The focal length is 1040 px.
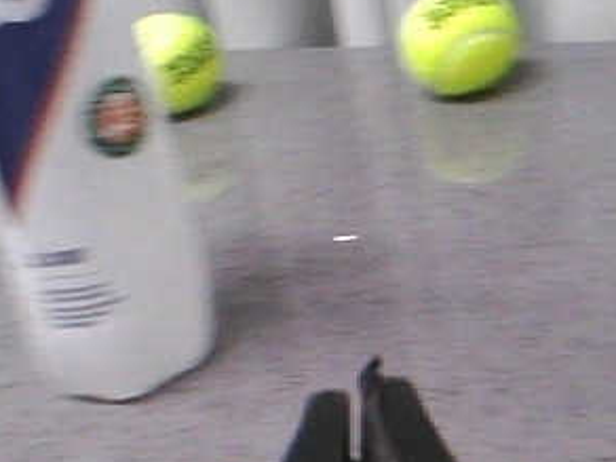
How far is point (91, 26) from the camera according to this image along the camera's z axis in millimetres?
342

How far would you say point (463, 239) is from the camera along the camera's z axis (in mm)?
480

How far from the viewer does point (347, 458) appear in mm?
97

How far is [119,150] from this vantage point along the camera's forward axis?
0.367 m

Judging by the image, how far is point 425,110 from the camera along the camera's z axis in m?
0.627

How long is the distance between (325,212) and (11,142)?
0.687 ft

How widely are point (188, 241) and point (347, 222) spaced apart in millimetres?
127

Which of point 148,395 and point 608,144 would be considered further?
point 608,144

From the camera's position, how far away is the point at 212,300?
1.568 ft

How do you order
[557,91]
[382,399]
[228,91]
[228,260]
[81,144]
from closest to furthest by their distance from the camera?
[382,399] → [81,144] → [228,260] → [557,91] → [228,91]

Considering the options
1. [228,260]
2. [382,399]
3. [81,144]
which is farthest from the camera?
[228,260]

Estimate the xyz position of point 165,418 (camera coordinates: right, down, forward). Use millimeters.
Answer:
(-54, 72, 405)

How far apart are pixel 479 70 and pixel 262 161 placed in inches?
5.43

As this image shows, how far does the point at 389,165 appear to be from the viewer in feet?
1.862

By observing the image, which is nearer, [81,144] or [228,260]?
[81,144]

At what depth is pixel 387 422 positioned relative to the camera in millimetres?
103

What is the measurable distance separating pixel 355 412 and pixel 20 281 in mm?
148

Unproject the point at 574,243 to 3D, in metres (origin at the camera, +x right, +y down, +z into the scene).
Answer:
(0.118, 0.006, 0.456)

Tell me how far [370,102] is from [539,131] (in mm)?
127

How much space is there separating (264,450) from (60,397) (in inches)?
4.06

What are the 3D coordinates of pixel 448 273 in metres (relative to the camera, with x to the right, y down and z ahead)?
(0.062, 0.019, 0.457)

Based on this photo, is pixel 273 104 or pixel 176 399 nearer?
pixel 176 399

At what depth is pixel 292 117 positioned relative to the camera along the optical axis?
25.94 inches
